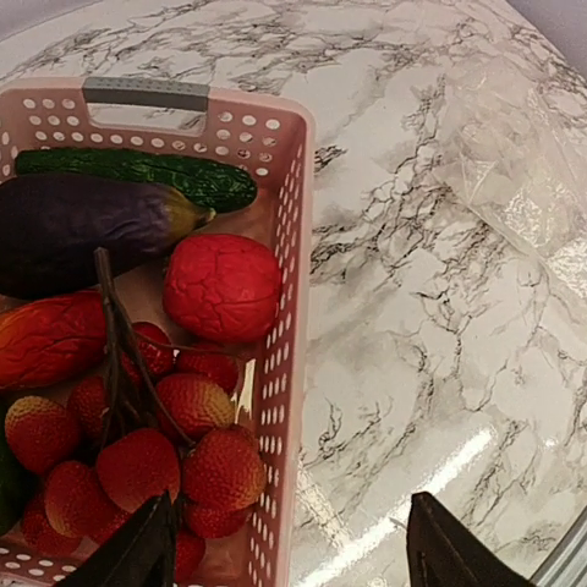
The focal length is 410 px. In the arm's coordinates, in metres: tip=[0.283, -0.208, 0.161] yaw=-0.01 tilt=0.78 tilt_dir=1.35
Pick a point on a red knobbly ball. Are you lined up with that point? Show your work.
Red knobbly ball: at (220, 367)
Going straight down, the gripper lands at: (254, 484)
Offset right in the image: about -0.015 m
Offset up in the image: about 0.059 m
Image right, in the arm's axes = (cos(yaw), sin(yaw)) = (cos(-0.01), sin(-0.01)) = (1.000, -0.010)
Image up, in the arm's axes = (-sin(yaw), cos(yaw)) = (0.010, 1.000)
Move = offset right * image right + offset up * image up = -0.015 * (1.000, -0.010) + 0.059 * (0.010, 1.000) = (-0.014, 0.059) m
Target = tip + move = (0.283, -0.208) + (-0.014, 0.059) = (0.269, -0.149) m
Distance to move = sqrt((-0.014)^2 + 0.059^2) = 0.061 m
Lined up (within 0.02 m)? 0.061 >= 0.02, so no
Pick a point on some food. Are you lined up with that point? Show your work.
Food: at (38, 229)
Going straight down, the gripper lands at: (254, 484)
Offset right in the image: about -0.117 m
Offset up in the image: about 0.120 m
Image right, in the arm's axes = (cos(yaw), sin(yaw)) = (cos(-0.01), sin(-0.01)) = (1.000, -0.010)
Image up, in the arm's axes = (-sin(yaw), cos(yaw)) = (0.010, 1.000)
Move = offset right * image right + offset up * image up = -0.117 * (1.000, -0.010) + 0.120 * (0.010, 1.000) = (-0.116, 0.121) m
Target = tip + move = (0.283, -0.208) + (-0.116, 0.121) = (0.167, -0.087) m
Distance to move = sqrt((-0.116)^2 + 0.121^2) = 0.168 m
Lined up (within 0.02 m)? 0.168 >= 0.02, so no
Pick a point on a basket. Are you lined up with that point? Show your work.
Basket: at (258, 133)
Going straight down, the gripper lands at: (254, 484)
Offset right in the image: about 0.001 m
Offset up in the image: about 0.198 m
Image right, in the arm's axes = (cos(yaw), sin(yaw)) = (cos(-0.01), sin(-0.01)) = (1.000, -0.010)
Image up, in the arm's axes = (-sin(yaw), cos(yaw)) = (0.010, 1.000)
Move = offset right * image right + offset up * image up = 0.001 * (1.000, -0.010) + 0.198 * (0.010, 1.000) = (0.003, 0.198) m
Target = tip + move = (0.283, -0.208) + (0.003, 0.198) = (0.286, -0.010) m
Distance to move = sqrt(0.003^2 + 0.198^2) = 0.198 m
Lined up (within 0.02 m)? 0.198 >= 0.02, so no
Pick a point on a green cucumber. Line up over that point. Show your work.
Green cucumber: at (212, 184)
Going straight down, the gripper lands at: (254, 484)
Offset right in the image: about -0.025 m
Offset up in the image: about 0.171 m
Image right, in the arm's axes = (cos(yaw), sin(yaw)) = (cos(-0.01), sin(-0.01)) = (1.000, -0.010)
Image up, in the arm's axes = (-sin(yaw), cos(yaw)) = (0.010, 1.000)
Move = offset right * image right + offset up * image up = -0.025 * (1.000, -0.010) + 0.171 * (0.010, 1.000) = (-0.023, 0.171) m
Target = tip + move = (0.283, -0.208) + (-0.023, 0.171) = (0.260, -0.037) m
Distance to move = sqrt((-0.023)^2 + 0.171^2) = 0.173 m
Lined up before moving (within 0.02 m)? 0.173 >= 0.02, so no
